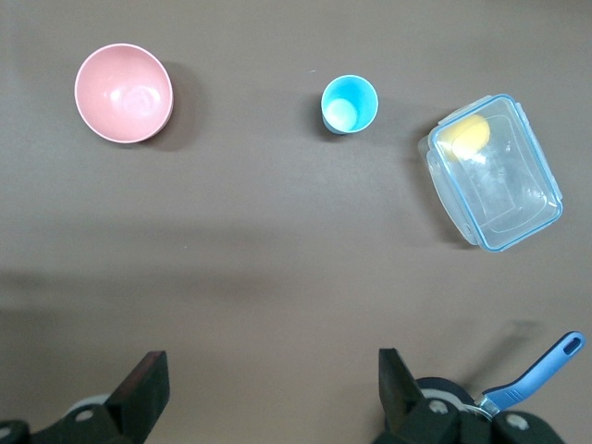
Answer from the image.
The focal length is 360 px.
**What is the distance between the surface at (178,19) and the surface at (15,61), measured point to point? Use cm.**
Roughly 25.5 centimeters

**What is the distance between the surface at (374,397) and the surface at (97,411), measured point to point? Use cm.**
Roughly 58.3 centimeters

**What is the distance between the surface at (525,168) and the surface at (578,200), measured point to point? Use cm.**
Roughly 14.3 centimeters

